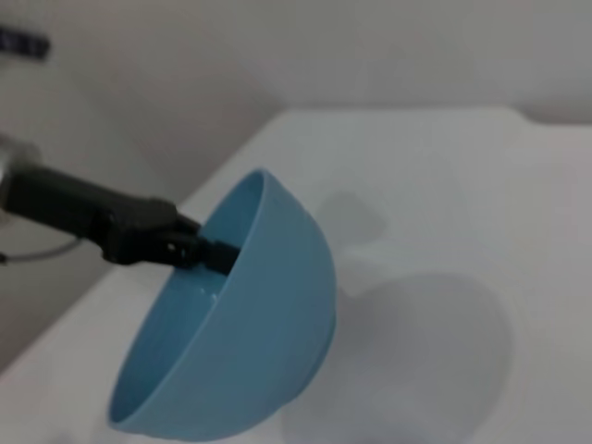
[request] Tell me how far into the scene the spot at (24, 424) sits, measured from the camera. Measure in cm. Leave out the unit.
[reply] 57.7
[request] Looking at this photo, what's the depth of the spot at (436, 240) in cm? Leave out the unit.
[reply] 46.2
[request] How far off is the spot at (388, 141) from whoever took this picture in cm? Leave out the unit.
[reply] 60.6
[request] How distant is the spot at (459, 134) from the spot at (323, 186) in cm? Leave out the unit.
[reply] 15.0
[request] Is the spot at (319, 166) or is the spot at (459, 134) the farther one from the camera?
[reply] spot at (319, 166)
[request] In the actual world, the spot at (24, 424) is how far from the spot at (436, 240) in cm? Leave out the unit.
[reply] 45.3
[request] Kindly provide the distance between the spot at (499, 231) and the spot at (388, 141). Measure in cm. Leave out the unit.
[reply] 20.4
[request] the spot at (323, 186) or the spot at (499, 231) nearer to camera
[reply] spot at (499, 231)
